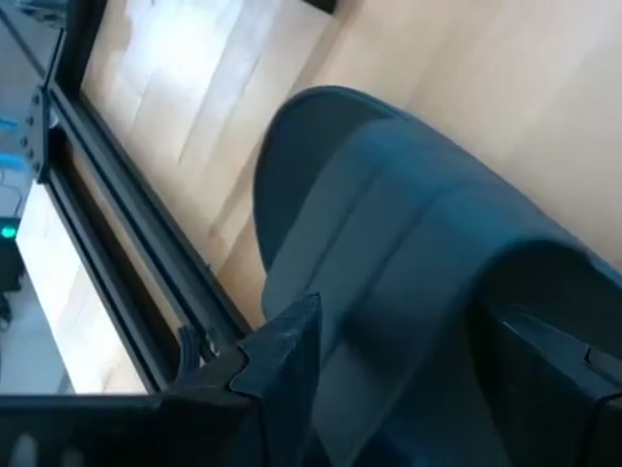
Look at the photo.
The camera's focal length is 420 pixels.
How far from the camera would you say the black slide located at (446,286) is, in metres?
=> 0.086
How far from the camera would you say pixel (391,358) is, in metres?
=> 0.093
How far from the camera would you say pixel (612,217) is, in metres?
=> 0.118
How far from the camera would you say pixel (459,167) is, in metres?
=> 0.104
How far from the camera would you say pixel (516,332) is, in metres?
=> 0.077
How far from the camera would you say pixel (524,139) is, in metres?
=> 0.135
